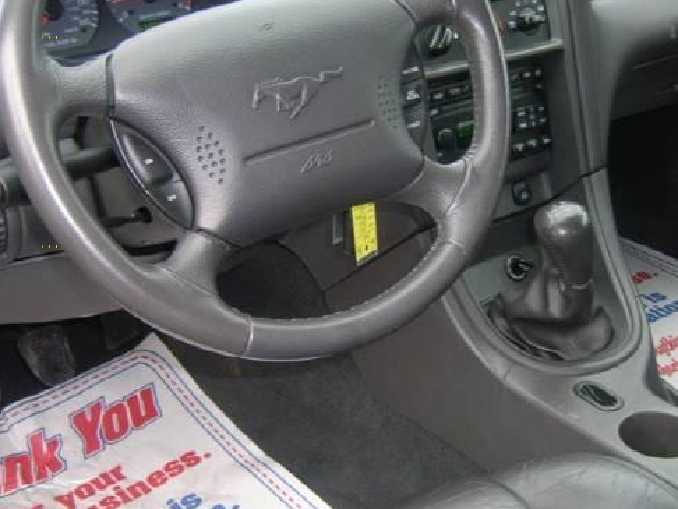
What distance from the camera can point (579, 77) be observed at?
6.02 ft

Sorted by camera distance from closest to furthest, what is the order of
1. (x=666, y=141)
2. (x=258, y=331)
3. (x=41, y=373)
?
(x=258, y=331) → (x=41, y=373) → (x=666, y=141)

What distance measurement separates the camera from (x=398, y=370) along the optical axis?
6.49 ft

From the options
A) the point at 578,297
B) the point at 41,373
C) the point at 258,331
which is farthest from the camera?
the point at 41,373

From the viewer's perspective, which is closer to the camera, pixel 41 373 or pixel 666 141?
pixel 41 373

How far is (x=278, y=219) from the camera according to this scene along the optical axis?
46.6 inches

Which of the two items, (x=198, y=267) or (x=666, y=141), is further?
(x=666, y=141)

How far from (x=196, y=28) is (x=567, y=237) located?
71 centimetres

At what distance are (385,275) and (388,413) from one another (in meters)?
0.31

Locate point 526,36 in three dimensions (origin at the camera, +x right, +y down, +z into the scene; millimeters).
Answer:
(283, -329, 1765)

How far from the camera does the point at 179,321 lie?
1076 mm

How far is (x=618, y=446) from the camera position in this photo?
1.55 meters

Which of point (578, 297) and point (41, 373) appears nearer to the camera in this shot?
point (578, 297)

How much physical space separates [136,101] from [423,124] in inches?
17.1

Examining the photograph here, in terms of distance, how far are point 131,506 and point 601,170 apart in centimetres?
93

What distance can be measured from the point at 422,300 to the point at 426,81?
0.42 m

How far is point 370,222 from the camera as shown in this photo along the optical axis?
67.8 inches

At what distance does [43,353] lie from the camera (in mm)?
2167

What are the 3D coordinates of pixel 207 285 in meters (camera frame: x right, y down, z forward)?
(-0.12, 0.03, 1.13)

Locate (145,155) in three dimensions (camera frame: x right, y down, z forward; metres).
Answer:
(-0.18, -0.09, 1.15)

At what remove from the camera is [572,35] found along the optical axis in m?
1.81

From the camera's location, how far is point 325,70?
1.19 m

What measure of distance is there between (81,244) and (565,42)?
99 centimetres
